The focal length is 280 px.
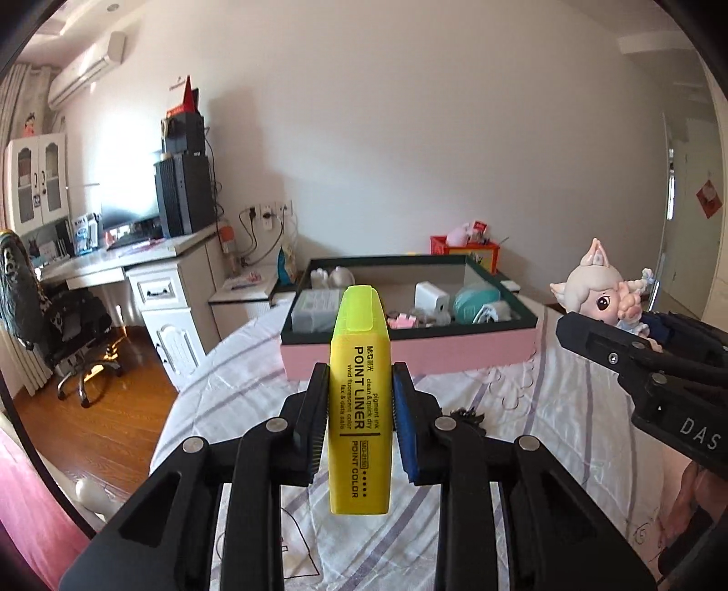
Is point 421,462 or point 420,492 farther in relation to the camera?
point 420,492

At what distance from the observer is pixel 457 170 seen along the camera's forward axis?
4.317 feet

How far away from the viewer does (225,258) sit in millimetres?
1306

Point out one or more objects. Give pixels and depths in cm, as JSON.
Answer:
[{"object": "pink box", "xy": [455, 353], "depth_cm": 27.3}, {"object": "bed", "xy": [523, 400], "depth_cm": 22.9}, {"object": "yellow highlighter", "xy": [361, 400], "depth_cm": 9.7}]

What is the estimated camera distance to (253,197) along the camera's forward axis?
1310mm

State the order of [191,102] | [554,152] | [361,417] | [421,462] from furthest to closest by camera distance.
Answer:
[554,152] > [191,102] > [361,417] > [421,462]

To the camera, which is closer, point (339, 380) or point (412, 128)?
point (339, 380)

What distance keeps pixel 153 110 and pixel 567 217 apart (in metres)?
2.701

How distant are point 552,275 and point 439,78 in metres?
1.453

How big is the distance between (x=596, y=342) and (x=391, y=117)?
4.735 feet

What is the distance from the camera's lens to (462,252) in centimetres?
128.8

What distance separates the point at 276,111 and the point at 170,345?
4.041 ft

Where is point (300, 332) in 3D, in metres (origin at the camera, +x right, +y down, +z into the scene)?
(-0.055, 0.032, 0.264)

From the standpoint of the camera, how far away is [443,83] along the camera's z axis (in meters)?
1.111

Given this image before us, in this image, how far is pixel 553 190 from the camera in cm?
136.2

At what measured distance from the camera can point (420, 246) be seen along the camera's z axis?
4.848 ft

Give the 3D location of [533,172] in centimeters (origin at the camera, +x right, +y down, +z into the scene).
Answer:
(106.4, -76.7, 131.8)

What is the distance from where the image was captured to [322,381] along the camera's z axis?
0.098m
